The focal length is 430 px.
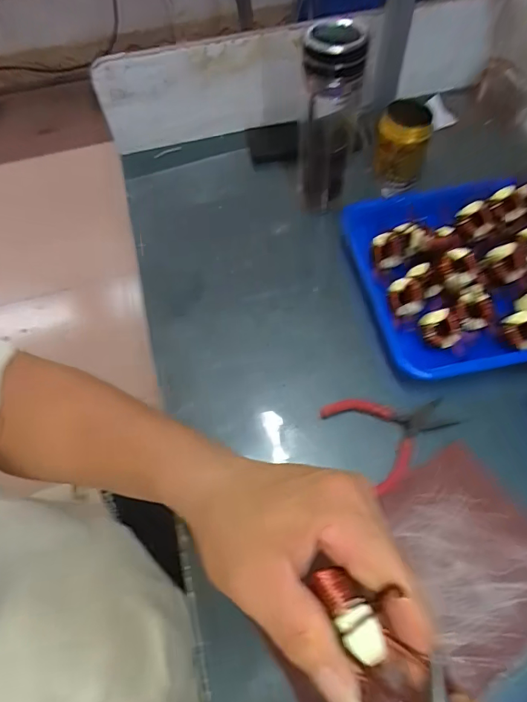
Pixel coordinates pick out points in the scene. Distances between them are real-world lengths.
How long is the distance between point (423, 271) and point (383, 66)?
32.1cm

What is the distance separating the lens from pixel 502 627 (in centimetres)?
31.9

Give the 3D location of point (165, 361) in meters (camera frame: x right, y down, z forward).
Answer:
(-0.104, 0.011, 0.453)

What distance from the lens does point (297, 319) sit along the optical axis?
0.483 m

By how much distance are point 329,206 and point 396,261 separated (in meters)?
0.140

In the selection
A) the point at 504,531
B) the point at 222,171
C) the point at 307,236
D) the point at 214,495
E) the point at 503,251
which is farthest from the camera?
the point at 222,171

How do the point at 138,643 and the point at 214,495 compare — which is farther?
the point at 138,643

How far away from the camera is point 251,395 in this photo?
43.5cm

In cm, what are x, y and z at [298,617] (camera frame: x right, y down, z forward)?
(1.5, 11.4, 18.2)

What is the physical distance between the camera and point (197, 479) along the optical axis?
24.1cm

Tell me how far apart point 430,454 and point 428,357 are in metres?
0.098

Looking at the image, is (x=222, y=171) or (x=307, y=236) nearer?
(x=307, y=236)

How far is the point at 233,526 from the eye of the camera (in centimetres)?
21.1

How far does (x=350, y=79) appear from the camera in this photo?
43.5 centimetres

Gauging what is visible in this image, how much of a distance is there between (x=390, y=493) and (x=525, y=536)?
0.374ft

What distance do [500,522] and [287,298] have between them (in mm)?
303

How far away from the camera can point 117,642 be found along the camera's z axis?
0.307m

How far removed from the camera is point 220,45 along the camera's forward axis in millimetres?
563

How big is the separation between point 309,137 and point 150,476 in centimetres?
46.4

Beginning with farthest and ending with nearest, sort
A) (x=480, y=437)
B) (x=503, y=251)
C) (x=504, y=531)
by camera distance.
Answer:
(x=503, y=251) → (x=480, y=437) → (x=504, y=531)

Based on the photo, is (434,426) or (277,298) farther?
(277,298)

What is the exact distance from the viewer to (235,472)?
23.5 centimetres

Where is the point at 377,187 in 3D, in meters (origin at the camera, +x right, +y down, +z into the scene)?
(0.159, -0.228, 0.593)
